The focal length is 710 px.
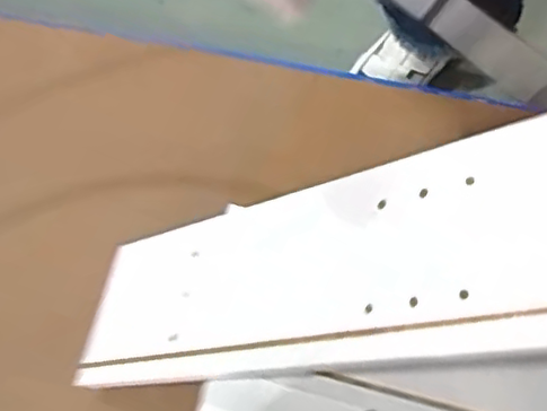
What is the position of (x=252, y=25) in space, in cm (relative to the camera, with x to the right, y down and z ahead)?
(-2.5, -23.7, 92.3)

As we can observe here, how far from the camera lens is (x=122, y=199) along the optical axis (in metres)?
0.715

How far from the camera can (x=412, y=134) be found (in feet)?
2.284

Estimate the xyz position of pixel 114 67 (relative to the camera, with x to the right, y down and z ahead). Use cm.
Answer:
(-15.6, -14.2, 73.5)

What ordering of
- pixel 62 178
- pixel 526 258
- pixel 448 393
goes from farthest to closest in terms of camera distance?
pixel 62 178 → pixel 448 393 → pixel 526 258

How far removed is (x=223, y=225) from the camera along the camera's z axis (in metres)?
0.554

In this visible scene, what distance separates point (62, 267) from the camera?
0.694 meters

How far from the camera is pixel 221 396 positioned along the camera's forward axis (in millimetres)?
543

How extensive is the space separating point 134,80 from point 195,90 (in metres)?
0.060

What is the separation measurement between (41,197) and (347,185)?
1.191 feet

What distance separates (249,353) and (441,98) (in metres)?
0.360

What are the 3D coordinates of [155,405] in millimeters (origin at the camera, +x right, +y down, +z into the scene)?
(-106, 185, 712)

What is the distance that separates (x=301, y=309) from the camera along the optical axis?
446mm

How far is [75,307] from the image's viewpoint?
2.261ft

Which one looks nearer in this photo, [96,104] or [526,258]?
[526,258]

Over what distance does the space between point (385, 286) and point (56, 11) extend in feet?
2.310

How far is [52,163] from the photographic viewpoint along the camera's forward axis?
712 millimetres

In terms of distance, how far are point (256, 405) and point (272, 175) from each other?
25.6cm

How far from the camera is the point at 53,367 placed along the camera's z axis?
67.0 centimetres

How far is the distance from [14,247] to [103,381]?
6.96 inches

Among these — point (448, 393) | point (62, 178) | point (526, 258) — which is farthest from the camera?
point (62, 178)

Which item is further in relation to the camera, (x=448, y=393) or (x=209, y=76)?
(x=209, y=76)

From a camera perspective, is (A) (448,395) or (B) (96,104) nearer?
(A) (448,395)
